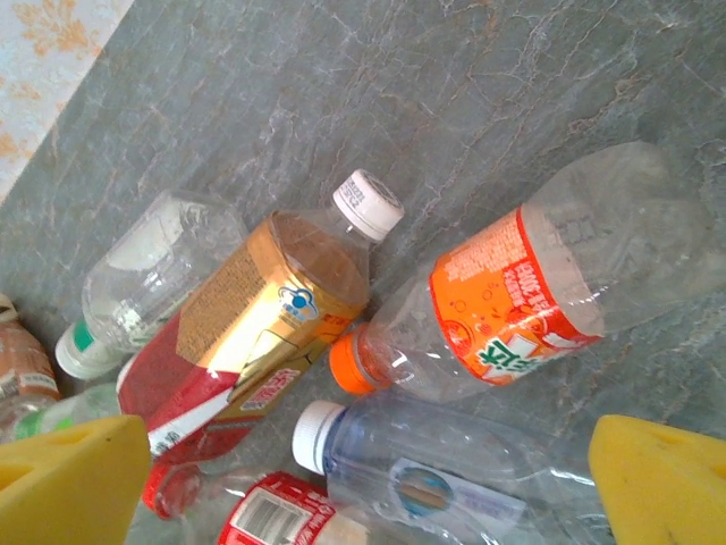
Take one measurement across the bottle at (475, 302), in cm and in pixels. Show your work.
True span ≈ 15.3 cm
Opposite edges: (332, 368), (698, 201)
Apparent span = sqrt((698 - 332)^2 + (368 - 201)^2) = 402 px
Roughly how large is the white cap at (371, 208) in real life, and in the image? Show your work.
True span ≈ 2.9 cm
Opposite edges: (344, 181), (392, 229)
Apparent span = sqrt((392 - 344)^2 + (229 - 181)^2) = 68 px
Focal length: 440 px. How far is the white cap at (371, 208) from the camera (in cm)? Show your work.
Distance = focal length * true span / apparent span = 440 * 2.9 / 68 = 18.8 cm
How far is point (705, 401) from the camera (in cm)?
16.3
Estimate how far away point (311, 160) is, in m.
0.27
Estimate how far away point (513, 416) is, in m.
0.20
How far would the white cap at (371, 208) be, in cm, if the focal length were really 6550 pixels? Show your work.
Distance = focal length * true span / apparent span = 6550 * 2.9 / 68 = 279.3 cm
